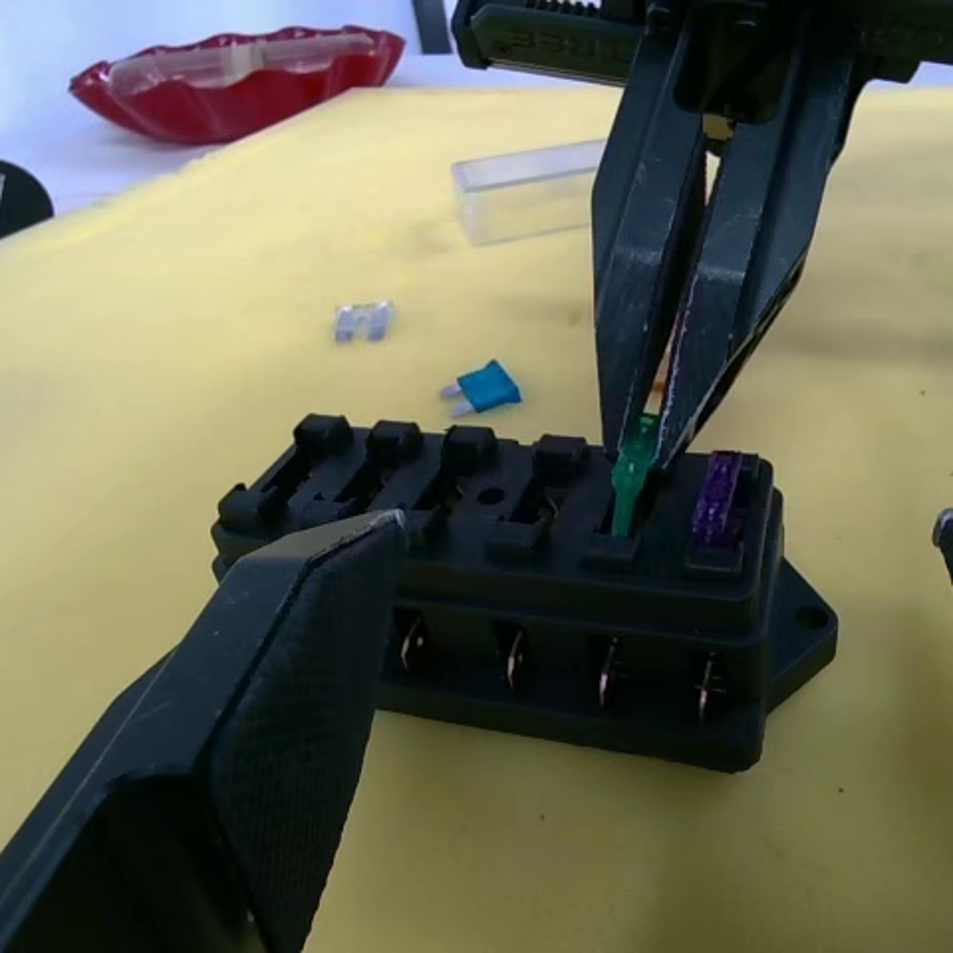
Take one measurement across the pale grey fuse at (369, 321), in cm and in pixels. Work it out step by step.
Real span ≈ 1.9 cm
Edges: (333, 324), (393, 320)
Span in pixels = sqrt((393 - 333)^2 + (324 - 320)^2) = 60 px
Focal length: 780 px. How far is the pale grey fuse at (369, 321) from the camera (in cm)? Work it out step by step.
Distance from the camera = focal length * real span / span in pixels = 780 * 1.9 / 60 = 24.7 cm
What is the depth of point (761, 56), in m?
0.127
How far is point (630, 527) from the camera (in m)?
0.122
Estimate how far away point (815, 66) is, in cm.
12.2
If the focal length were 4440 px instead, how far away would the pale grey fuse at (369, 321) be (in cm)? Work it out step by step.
Distance from the camera = focal length * real span / span in pixels = 4440 * 1.9 / 60 = 140.6 cm
